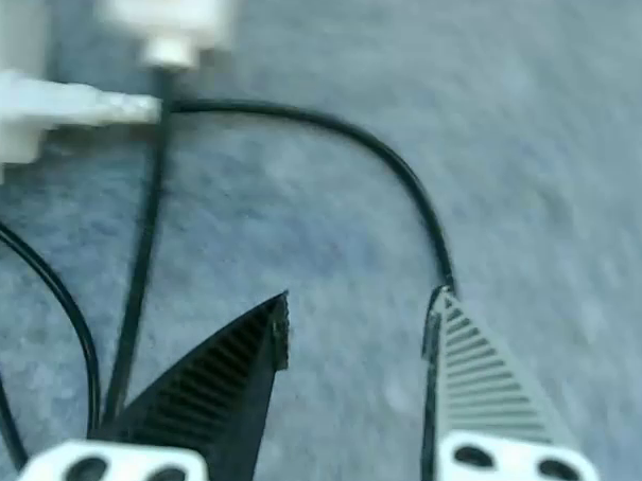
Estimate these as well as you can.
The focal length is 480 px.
The distance between the camera and the spot at (192, 24) comes out to 13 centimeters.
In camera coordinates, the spot at (310, 42) has a depth of 14 centimeters.
By my estimate, the spot at (619, 303) is 15 centimeters from the camera.
Relative to the camera, the spot at (412, 145) sits at a depth of 14 centimeters.
The range from the camera to the spot at (613, 273) is 15 centimeters.
